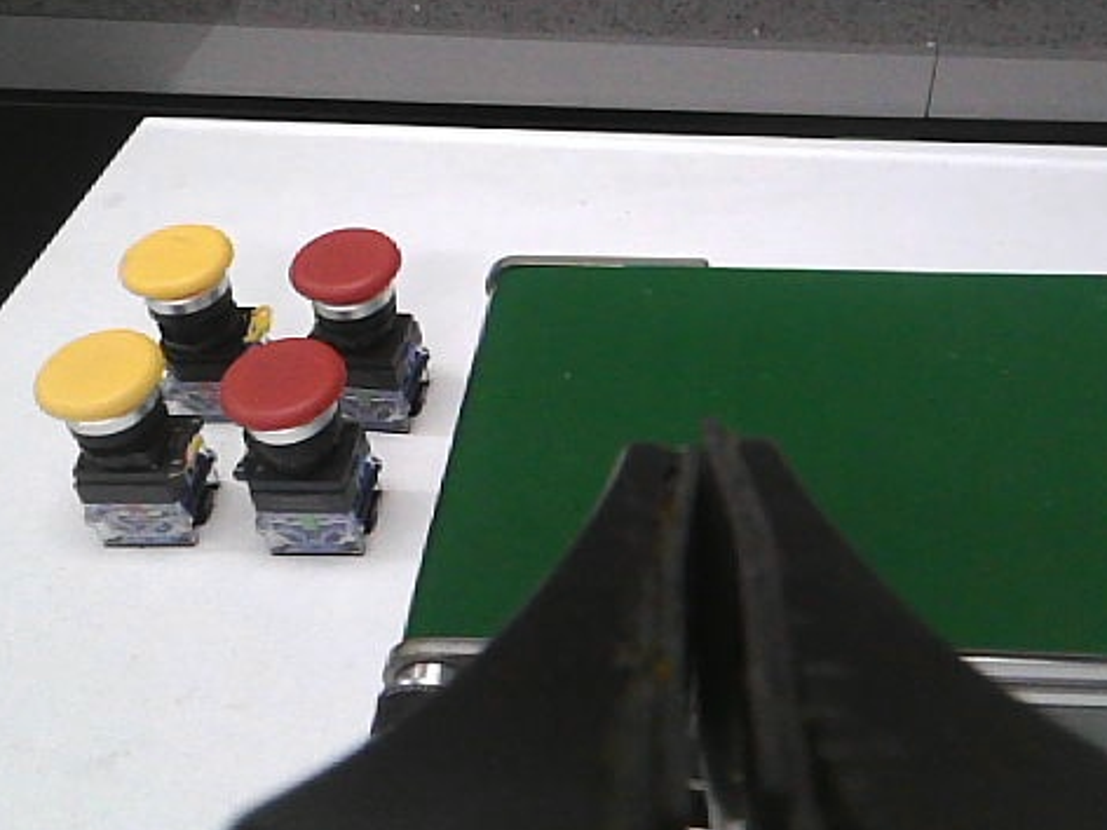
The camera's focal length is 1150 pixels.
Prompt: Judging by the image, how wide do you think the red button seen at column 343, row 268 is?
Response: My estimate is 0.037 meters.

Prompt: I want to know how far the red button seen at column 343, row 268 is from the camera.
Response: It's roughly 0.404 meters from the lens.

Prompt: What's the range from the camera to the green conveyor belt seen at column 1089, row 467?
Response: About 0.343 meters from the camera.

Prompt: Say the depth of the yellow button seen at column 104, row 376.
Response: Roughly 0.363 meters from the viewpoint.

